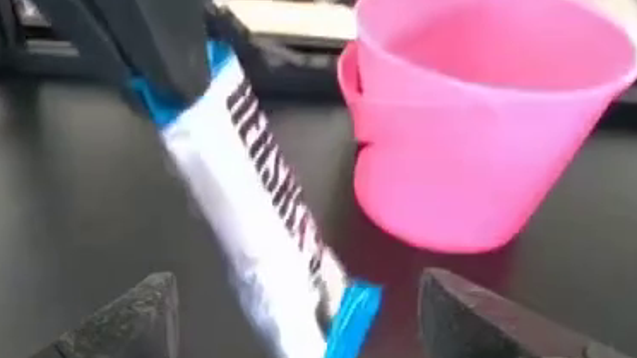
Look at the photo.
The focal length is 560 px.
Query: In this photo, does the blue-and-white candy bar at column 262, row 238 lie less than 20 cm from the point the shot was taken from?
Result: Yes.
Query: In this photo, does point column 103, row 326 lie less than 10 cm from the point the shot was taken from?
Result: Yes.
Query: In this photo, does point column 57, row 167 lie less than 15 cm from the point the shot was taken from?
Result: No.
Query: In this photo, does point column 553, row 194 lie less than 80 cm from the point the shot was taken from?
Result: Yes.
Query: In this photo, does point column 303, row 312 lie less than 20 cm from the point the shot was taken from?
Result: Yes.
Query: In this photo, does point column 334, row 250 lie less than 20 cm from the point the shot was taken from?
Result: No.
